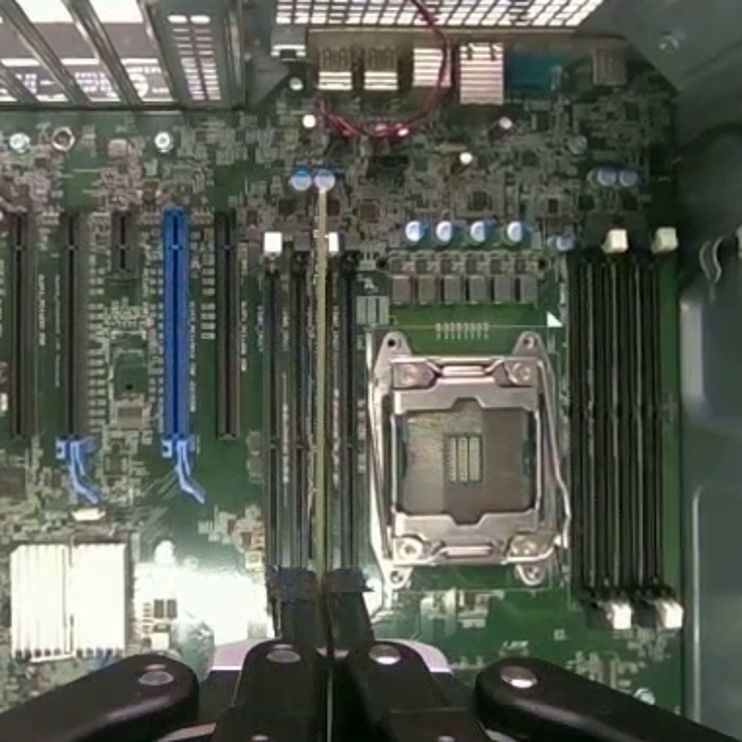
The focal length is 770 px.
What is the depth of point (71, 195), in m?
0.310
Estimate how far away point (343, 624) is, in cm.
11.6
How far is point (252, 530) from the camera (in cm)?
30.8
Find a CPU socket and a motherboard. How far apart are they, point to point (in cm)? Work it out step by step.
CPU socket: at (470, 489), depth ≈ 30.9 cm
Motherboard: at (219, 347), depth ≈ 30.9 cm
Difference in the image plane ≈ 11.6 cm
Depth difference = 30.9 − 30.9 = 0.0 cm
Straight-line distance = √(difference in the image plane² + depth difference²) = √(11.6² + 0.0²) = 11.6 cm
